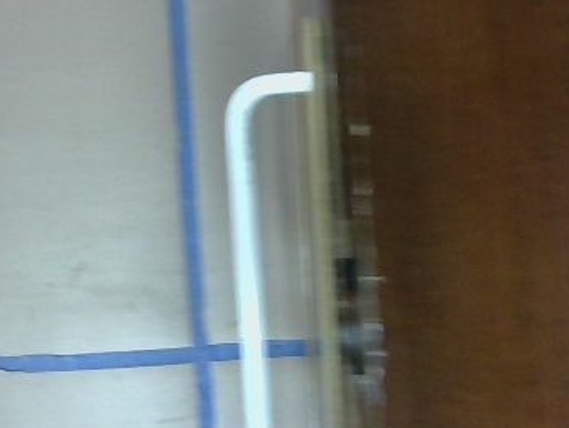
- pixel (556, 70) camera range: 0.249 m.
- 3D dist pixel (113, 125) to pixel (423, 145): 0.252 m.
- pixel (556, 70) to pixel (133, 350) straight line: 0.308 m.
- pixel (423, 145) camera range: 0.247 m.
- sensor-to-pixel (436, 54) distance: 0.249 m.
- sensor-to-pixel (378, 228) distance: 0.247 m.
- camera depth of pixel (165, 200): 0.459 m.
